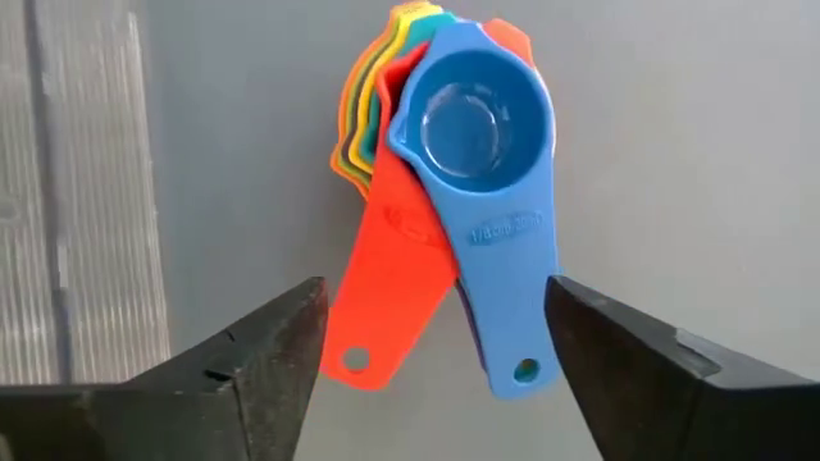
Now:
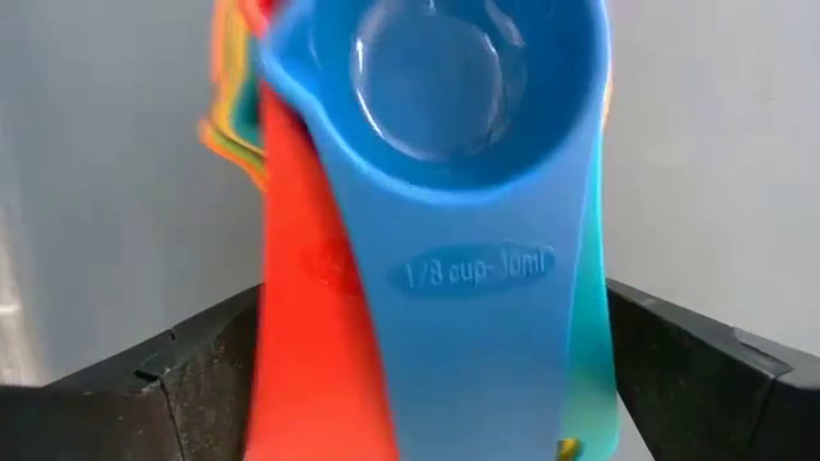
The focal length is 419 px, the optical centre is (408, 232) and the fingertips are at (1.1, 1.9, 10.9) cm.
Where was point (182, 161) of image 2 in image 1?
[288, 177]
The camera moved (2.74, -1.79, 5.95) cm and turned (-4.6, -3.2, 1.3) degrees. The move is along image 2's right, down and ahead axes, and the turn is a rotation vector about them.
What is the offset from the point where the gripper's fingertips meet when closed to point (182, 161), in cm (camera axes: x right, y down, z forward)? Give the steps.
In image 1: (288, 177)
Lens distortion: small
With the camera's turn undone = (288, 177) rotated by (4.6, 3.2, -1.3) degrees = (310, 146)
Parallax in x = 310 - 182 = 128 px
Pixels from centre = 310 - 408 = -98 px
Depth = (focal length × move right - pixels from centre × move ahead) / parallax = (419 × 2.74 - (-98) × 5.95) / 128 = (1148.06 - (-583.1)) / 128 = 1731.16 / 128 = 13.5 cm
Right of the camera = (x - centre x) × depth / focal length = (182 - 408) × 13.5 / 419 = -7.3 cm
Down from the camera = (y - centre y) × depth / focal length = (161 - 232) × 13.5 / 419 = -2.3 cm
Offset = (right, down, depth) - fingertips = (-7.3, -2.3, 13.5) - (1.1, 1.9, 10.9) = (-8.4, -4.2, 2.6) cm
Between the fingers? no
